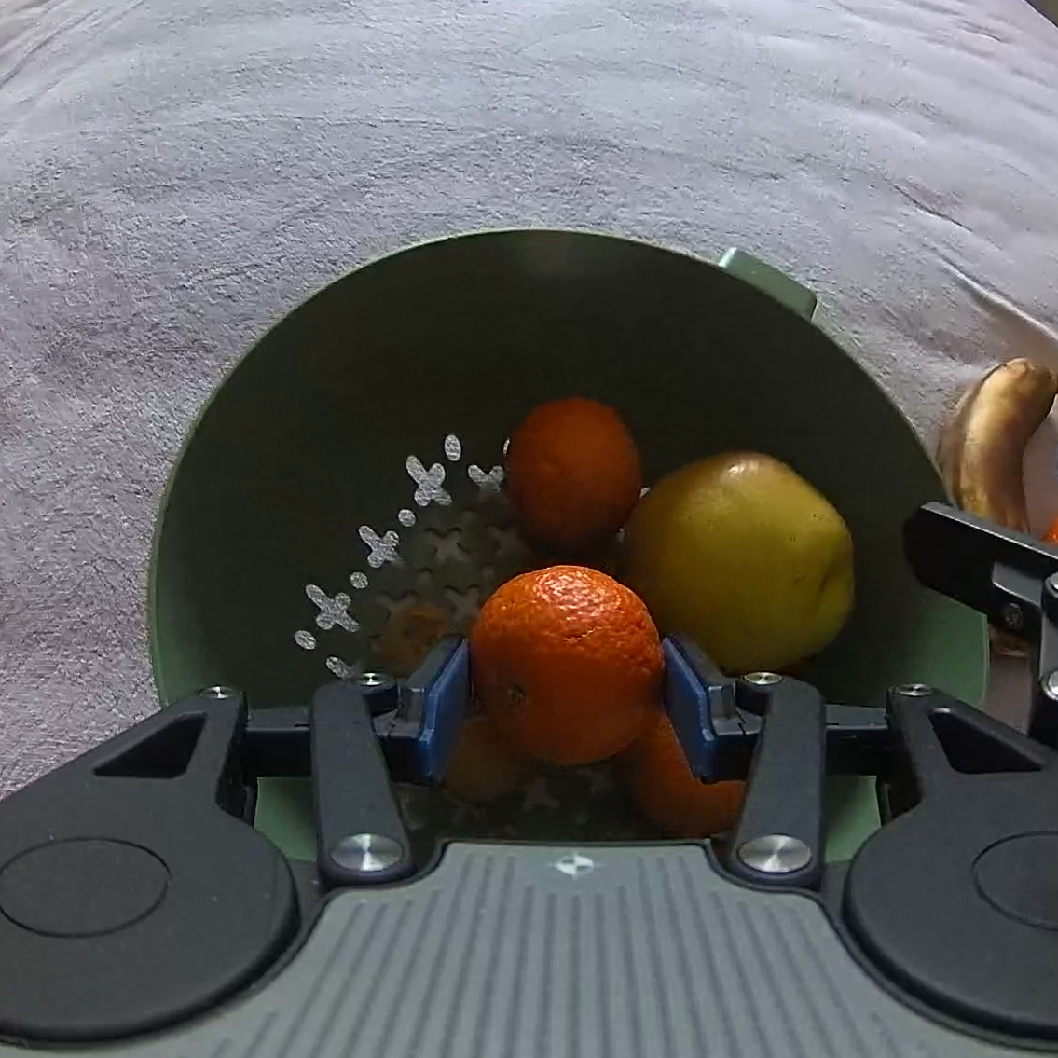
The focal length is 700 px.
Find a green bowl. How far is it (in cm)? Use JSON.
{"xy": [313, 551], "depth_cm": 19.4}
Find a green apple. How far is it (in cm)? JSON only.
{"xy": [737, 555], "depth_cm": 17.2}
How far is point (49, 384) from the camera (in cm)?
22.6
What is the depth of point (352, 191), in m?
0.30
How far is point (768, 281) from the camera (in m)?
0.19
